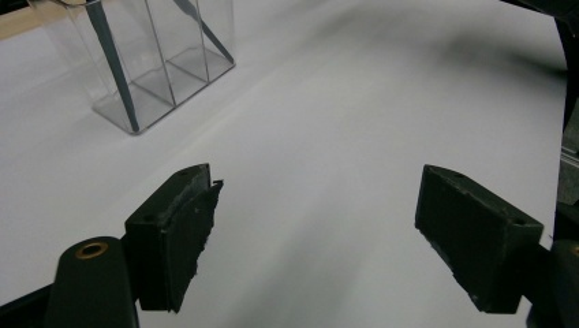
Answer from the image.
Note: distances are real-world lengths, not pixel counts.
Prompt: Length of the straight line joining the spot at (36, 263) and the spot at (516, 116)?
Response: roughly 40.8 centimetres

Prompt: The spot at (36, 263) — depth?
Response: roughly 17.3 centimetres

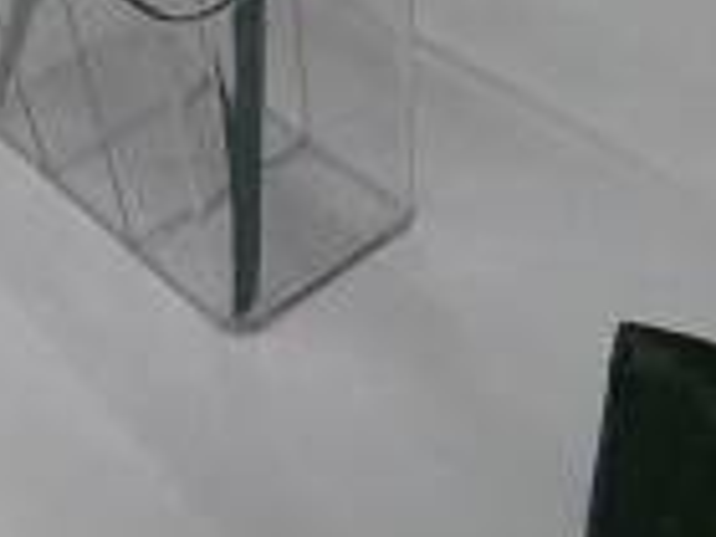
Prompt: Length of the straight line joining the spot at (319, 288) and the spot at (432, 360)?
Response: roughly 3.4 centimetres

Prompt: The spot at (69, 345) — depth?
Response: roughly 25.7 centimetres

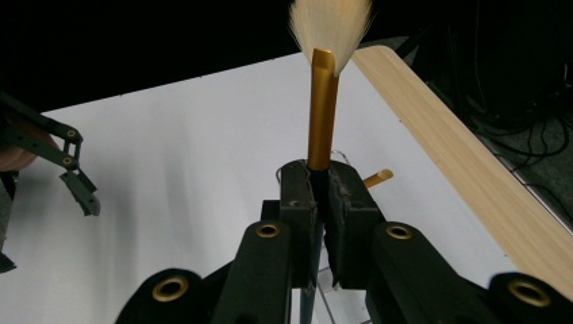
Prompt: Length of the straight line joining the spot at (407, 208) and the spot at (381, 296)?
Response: roughly 28.7 centimetres

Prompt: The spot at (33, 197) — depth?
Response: roughly 35.2 centimetres

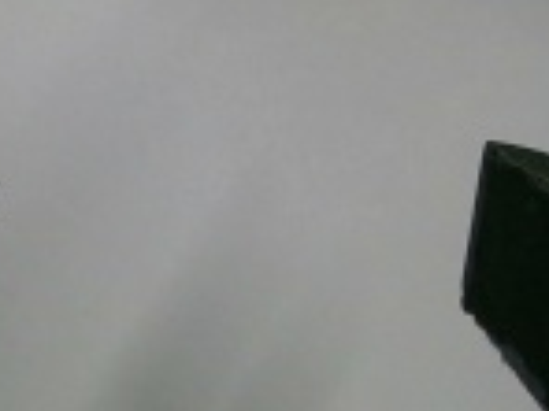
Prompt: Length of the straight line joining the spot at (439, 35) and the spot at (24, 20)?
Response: roughly 13.7 centimetres

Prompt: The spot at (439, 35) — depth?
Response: roughly 27.6 centimetres

